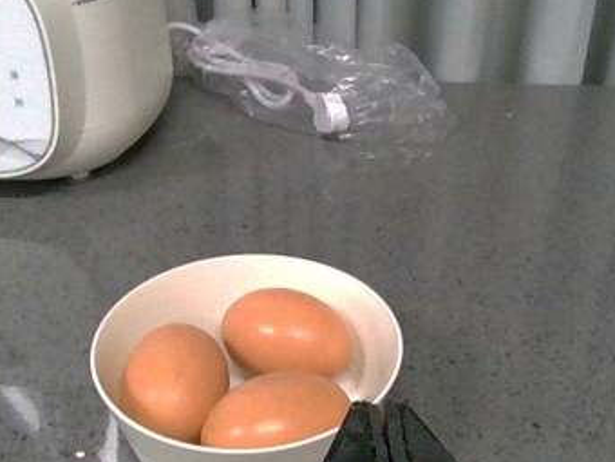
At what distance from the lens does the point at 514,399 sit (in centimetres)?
31.7

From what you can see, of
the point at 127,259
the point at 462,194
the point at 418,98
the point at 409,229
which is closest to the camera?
the point at 127,259

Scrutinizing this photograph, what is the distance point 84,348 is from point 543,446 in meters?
0.213

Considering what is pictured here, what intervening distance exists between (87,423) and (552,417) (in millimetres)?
199

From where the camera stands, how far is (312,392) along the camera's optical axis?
25.8cm

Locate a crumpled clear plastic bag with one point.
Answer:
(321, 80)

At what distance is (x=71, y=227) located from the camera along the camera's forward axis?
446mm

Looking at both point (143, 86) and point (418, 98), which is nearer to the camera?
point (143, 86)

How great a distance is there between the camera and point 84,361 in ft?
1.098

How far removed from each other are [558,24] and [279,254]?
41.4cm

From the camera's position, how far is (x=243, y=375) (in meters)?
0.308

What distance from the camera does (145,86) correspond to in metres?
0.510

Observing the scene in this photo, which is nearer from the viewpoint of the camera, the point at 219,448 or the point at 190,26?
the point at 219,448

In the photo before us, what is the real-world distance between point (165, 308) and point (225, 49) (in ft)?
1.293

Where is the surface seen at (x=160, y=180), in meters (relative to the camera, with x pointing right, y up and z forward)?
(-0.103, 0.035, 0.506)

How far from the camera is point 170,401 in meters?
0.261

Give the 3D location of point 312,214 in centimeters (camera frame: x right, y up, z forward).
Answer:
(0.3, 1.0, 46.7)

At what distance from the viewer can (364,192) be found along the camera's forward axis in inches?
19.48
